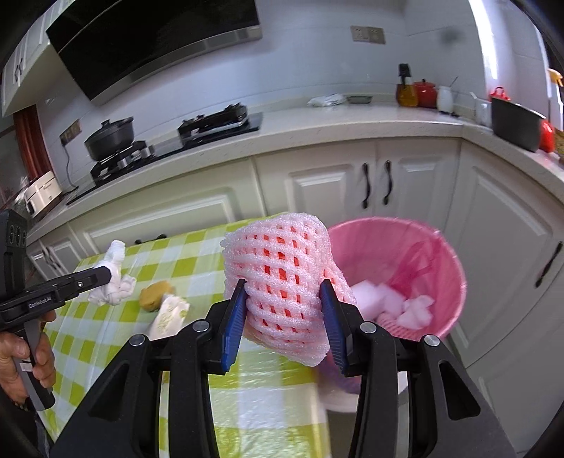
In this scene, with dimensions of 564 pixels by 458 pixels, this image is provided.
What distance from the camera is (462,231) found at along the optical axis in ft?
1.710

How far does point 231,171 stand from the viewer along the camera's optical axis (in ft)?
1.566

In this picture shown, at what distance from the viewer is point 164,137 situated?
35.26 inches

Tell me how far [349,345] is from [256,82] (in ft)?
3.395

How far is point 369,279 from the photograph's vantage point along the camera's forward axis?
406 mm

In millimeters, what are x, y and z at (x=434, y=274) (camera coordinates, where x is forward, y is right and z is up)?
(284, 243, -67)

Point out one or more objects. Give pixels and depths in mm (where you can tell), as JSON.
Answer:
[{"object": "pink-lined round bin", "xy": [455, 268], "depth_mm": 228}, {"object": "pink foam fruit net", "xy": [282, 268]}]

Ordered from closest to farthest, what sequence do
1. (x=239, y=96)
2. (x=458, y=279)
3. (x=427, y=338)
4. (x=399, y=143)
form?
(x=427, y=338)
(x=458, y=279)
(x=399, y=143)
(x=239, y=96)

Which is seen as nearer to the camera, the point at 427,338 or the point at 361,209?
the point at 427,338

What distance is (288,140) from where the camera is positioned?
420mm

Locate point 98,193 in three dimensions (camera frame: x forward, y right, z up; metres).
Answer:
(0.439, -0.519, 0.110)

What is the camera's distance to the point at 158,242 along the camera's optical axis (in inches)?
21.22

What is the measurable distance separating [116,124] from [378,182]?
91.4 cm

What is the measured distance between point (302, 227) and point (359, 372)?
92mm

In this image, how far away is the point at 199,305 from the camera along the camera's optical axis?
1.147ft

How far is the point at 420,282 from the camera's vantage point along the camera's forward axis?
1.074 feet

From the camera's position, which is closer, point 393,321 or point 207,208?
point 393,321

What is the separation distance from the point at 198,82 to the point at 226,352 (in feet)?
3.547
